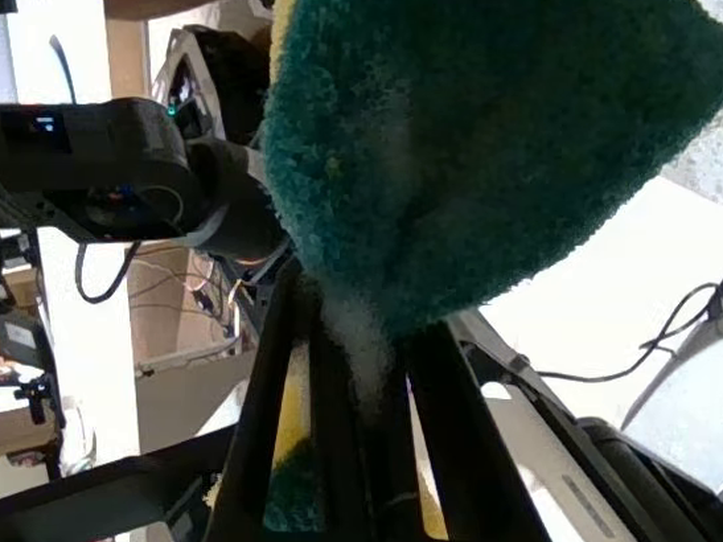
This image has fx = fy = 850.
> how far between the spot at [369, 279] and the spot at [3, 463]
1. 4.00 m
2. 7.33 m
1.
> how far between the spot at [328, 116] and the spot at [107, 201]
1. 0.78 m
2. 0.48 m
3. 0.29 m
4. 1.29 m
2.
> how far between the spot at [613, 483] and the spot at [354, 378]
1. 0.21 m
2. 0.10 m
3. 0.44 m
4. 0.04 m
3.
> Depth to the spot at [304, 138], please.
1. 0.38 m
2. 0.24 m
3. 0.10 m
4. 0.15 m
3.
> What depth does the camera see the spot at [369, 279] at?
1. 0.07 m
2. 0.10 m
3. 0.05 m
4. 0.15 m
2.
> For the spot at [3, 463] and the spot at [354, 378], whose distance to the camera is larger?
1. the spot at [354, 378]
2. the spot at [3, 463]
2.
